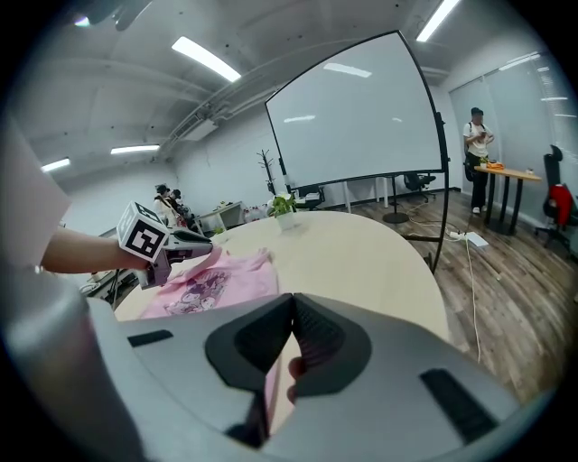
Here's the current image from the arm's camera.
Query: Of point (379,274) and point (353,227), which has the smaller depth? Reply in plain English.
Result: Depth-wise, of point (379,274) and point (353,227), the nearer is point (379,274).
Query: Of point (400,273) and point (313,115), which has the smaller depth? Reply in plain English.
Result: Depth-wise, of point (400,273) and point (313,115), the nearer is point (400,273).
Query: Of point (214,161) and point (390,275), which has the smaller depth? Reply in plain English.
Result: Depth-wise, of point (214,161) and point (390,275), the nearer is point (390,275).
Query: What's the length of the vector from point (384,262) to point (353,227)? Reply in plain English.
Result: Taking depth into account, point (384,262) and point (353,227) are 186 millimetres apart.
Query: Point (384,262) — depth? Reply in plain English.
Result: Seen from the camera, point (384,262) lies at a depth of 228 millimetres.
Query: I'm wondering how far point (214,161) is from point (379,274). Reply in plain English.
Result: The Euclidean distance from point (379,274) to point (214,161) measures 4403 millimetres.
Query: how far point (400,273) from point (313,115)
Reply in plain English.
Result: The distance from point (400,273) to point (313,115) is 1108 millimetres.
